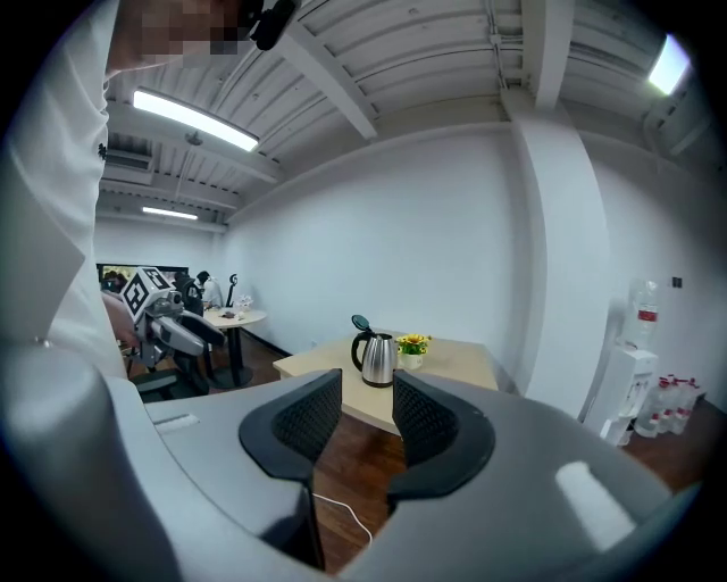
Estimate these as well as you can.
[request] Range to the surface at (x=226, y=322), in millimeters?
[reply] I'd say 1389 mm.
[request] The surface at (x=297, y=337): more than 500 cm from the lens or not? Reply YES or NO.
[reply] NO
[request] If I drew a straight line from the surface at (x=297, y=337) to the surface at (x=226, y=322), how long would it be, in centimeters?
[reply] Around 107.1 cm.
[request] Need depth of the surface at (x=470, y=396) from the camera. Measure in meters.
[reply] About 0.066 m.
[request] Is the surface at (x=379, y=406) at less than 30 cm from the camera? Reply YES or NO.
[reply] NO
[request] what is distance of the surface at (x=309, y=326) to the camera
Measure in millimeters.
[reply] About 2167 mm from the camera.
